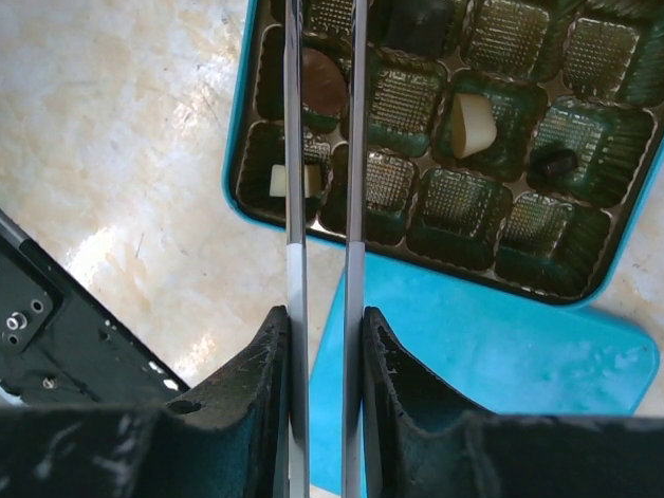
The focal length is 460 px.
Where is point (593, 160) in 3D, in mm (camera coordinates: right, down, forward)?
(127, -43, 218)

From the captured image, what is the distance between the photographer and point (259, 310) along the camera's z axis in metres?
0.303

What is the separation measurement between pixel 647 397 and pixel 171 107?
33.2cm

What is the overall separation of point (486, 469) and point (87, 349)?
0.372 metres

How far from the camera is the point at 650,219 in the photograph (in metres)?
0.235

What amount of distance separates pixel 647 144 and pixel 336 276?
0.173 m

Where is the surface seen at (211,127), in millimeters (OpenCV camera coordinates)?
(-72, -73, 276)

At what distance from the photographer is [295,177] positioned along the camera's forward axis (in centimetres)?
14.1

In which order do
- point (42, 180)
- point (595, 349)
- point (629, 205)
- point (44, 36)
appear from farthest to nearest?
1. point (42, 180)
2. point (44, 36)
3. point (595, 349)
4. point (629, 205)

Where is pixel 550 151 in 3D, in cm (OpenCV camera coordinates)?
(11.1, -5.0, 22.9)

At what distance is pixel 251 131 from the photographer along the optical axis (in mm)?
220

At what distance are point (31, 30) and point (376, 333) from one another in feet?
0.998

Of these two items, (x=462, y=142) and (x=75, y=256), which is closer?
(x=462, y=142)

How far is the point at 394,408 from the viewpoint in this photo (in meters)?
0.071

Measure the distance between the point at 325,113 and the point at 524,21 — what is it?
0.318ft

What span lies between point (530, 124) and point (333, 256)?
0.433ft

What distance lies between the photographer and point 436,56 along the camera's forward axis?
0.203 metres

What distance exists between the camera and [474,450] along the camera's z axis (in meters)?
0.031

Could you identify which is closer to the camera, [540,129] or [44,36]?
[540,129]

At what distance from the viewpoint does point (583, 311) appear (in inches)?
9.84

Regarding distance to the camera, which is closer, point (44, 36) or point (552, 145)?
point (552, 145)

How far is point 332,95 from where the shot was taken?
222mm

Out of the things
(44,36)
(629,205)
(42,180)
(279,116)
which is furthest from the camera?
(42,180)
